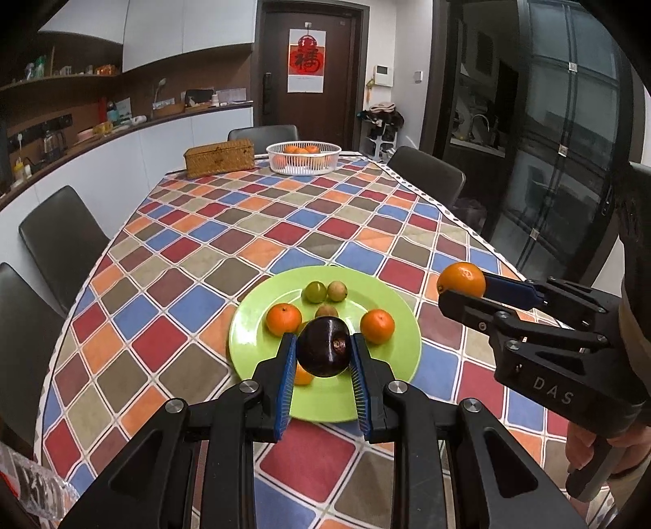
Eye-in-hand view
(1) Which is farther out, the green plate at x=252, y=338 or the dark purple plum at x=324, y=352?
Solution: the green plate
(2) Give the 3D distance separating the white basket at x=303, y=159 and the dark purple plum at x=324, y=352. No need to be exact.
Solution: 30 inches
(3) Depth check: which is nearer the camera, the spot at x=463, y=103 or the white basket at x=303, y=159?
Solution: the white basket at x=303, y=159
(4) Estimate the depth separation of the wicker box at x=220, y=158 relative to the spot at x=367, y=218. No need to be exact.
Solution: 8 inches
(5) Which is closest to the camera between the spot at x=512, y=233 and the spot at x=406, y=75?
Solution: the spot at x=512, y=233
